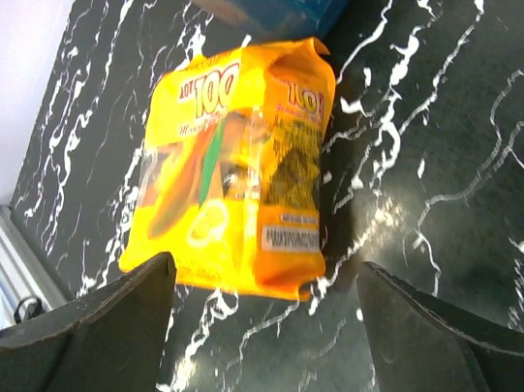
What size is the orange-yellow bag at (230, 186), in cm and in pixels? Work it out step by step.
Physical span ≈ 14.1 cm
Opposite edges: (219, 287), (246, 46)
Span in the image = √((246 - 219)² + (287 - 46)²) = 243 px
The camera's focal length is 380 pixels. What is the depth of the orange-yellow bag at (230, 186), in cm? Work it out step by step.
Distance = focal length · physical span / span in the image = 380 · 14.1 / 243 = 22.0 cm
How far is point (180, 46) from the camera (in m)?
0.338
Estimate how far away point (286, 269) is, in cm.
21.0
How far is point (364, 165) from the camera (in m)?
0.238
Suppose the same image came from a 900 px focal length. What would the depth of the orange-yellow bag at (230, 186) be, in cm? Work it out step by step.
Distance = focal length · physical span / span in the image = 900 · 14.1 / 243 = 52.2 cm
